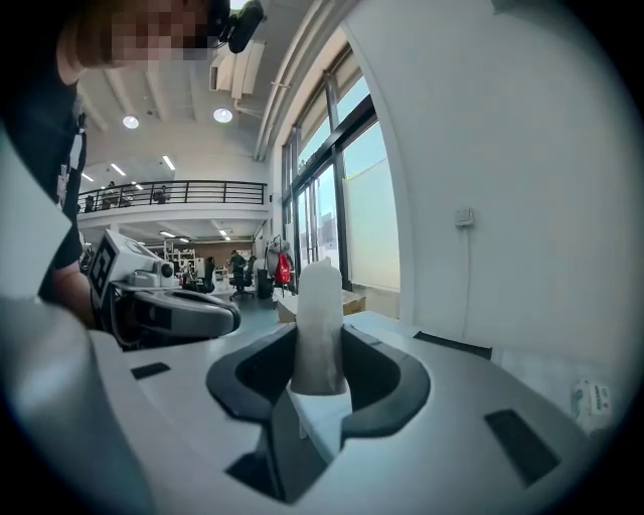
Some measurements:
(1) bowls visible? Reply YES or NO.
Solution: NO.
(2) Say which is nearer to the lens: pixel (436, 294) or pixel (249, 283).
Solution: Pixel (436, 294).
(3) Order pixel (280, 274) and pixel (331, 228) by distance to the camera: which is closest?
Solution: Pixel (331, 228).
